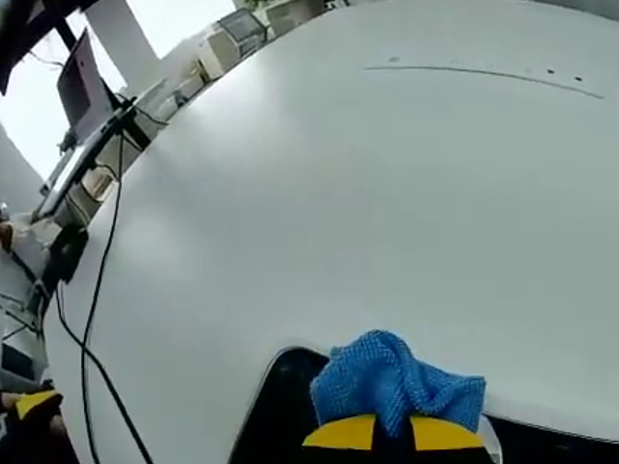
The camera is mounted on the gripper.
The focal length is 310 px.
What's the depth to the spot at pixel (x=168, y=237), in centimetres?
29.6 centimetres
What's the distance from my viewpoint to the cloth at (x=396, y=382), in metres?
0.100 metres
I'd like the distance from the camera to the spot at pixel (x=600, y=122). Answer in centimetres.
17.0 centimetres
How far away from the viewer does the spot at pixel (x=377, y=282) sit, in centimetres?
16.4 centimetres
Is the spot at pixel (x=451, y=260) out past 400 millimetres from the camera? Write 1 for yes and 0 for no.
0
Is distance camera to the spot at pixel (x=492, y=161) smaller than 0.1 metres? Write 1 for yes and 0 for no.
0
